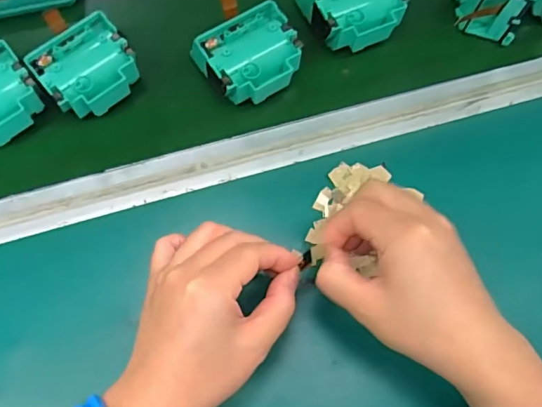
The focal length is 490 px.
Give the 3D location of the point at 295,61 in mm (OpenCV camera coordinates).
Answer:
(19, -112, 404)

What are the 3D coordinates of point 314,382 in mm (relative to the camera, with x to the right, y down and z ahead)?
(33, 136, 362)

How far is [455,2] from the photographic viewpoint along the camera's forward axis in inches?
18.20

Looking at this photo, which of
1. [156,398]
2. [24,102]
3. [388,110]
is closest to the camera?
[156,398]

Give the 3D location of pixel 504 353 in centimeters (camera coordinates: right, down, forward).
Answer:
(13.2, 8.5, 27.7)

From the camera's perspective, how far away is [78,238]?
379mm

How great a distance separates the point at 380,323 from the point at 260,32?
9.91 inches

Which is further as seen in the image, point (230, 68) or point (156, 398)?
point (230, 68)

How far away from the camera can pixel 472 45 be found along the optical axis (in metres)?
0.455

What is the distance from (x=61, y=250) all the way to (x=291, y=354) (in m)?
0.195

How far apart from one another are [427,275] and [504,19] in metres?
0.272

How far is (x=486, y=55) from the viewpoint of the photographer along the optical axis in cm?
45.0

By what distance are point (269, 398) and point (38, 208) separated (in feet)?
0.766

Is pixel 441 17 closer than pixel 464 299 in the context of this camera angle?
No

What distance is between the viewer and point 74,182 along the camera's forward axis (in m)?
0.398

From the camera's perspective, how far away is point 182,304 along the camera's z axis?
0.268m

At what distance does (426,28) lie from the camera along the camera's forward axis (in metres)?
0.459

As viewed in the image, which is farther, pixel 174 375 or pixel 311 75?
pixel 311 75

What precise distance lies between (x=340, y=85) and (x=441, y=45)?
99 millimetres

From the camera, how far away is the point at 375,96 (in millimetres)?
439

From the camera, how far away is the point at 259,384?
0.359 m

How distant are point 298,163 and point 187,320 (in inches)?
7.29

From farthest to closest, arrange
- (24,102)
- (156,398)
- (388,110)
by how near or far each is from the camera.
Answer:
(388,110) → (24,102) → (156,398)
